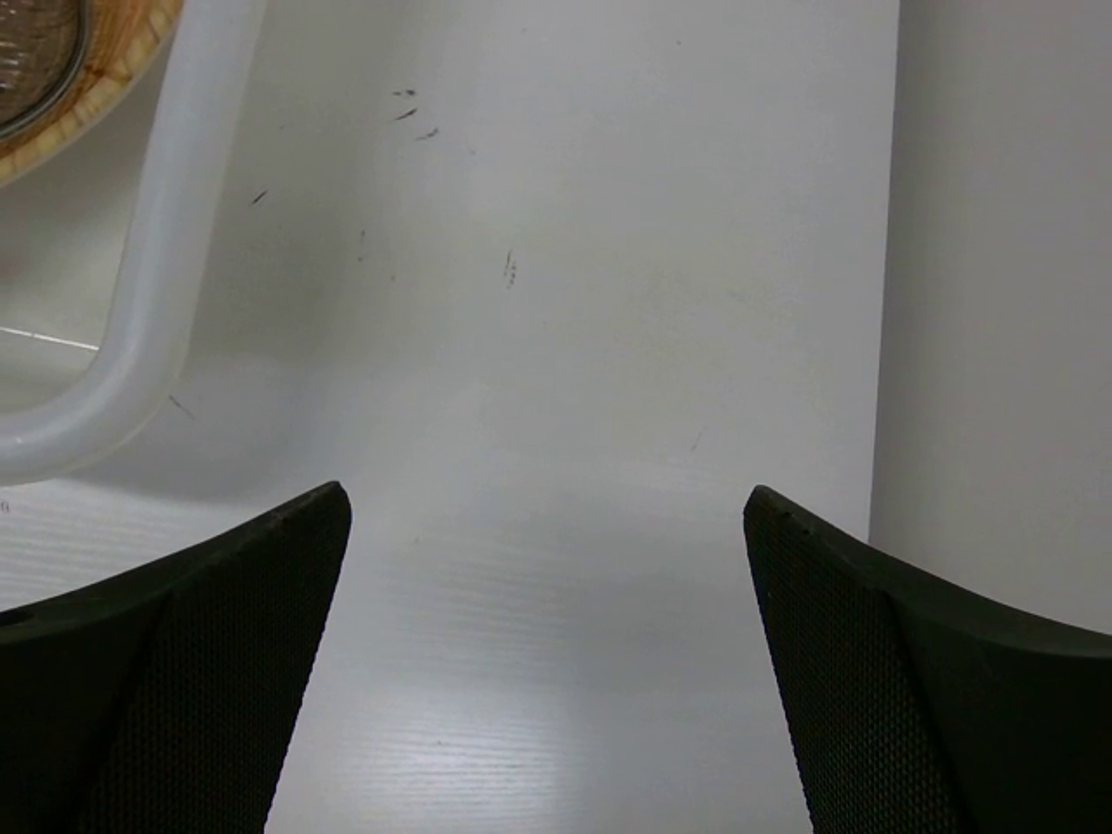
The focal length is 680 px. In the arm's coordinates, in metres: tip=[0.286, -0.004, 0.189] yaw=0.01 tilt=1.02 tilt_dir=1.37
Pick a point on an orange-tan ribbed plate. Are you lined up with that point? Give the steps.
Orange-tan ribbed plate: pixel (129, 33)
Where the gripper would land if lowered straight down: (440, 494)
Error right in the image ≈ -0.130 m
Error up in the image ≈ 0.178 m
Image right, in the arm's axes = (cos(yaw), sin(yaw)) = (cos(0.01), sin(0.01)) = (1.000, 0.010)
Image up, in the arm's axes = (-sin(yaw), cos(yaw)) = (-0.010, 1.000)
Move = error right * image right + error up * image up = -0.130 * (1.000, 0.010) + 0.178 * (-0.010, 1.000) = (-0.132, 0.177) m
New position = tip + move = (0.286, -0.004) + (-0.132, 0.177) = (0.154, 0.173) m
Length of the move = sqrt((-0.132)^2 + 0.177^2) = 0.221 m
Lined up (within 0.02 m)? 0.221 >= 0.02, so no
